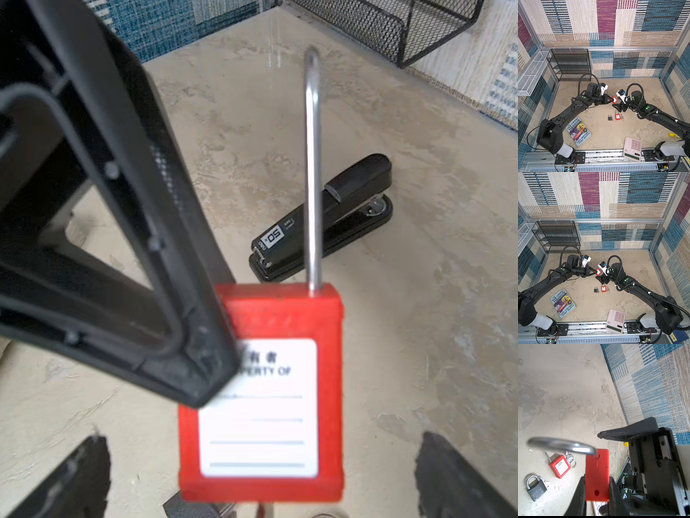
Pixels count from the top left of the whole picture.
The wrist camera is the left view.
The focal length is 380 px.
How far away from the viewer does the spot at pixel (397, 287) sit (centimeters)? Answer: About 34.7 cm.
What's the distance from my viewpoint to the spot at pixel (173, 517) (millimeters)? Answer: It's about 256 mm away.
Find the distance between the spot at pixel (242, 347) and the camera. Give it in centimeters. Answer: Roughly 8.7 cm from the viewpoint.
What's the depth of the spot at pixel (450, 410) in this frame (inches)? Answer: It's roughly 11.4 in from the lens.
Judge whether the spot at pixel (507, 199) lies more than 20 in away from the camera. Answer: No.
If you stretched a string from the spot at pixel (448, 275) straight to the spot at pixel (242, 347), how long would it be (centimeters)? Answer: My estimate is 31.6 cm.
